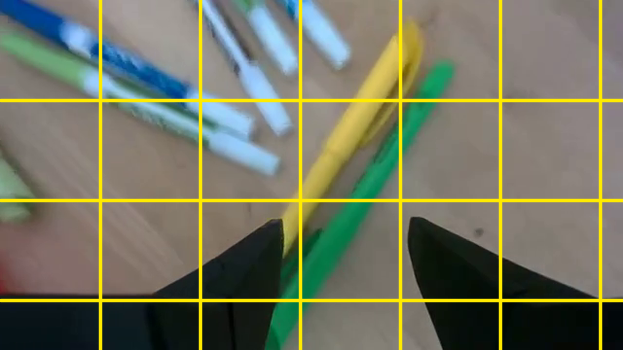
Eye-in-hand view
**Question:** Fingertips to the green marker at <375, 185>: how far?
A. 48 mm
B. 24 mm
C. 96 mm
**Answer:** B

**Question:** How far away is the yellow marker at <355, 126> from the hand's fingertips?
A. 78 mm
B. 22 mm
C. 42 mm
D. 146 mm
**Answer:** C

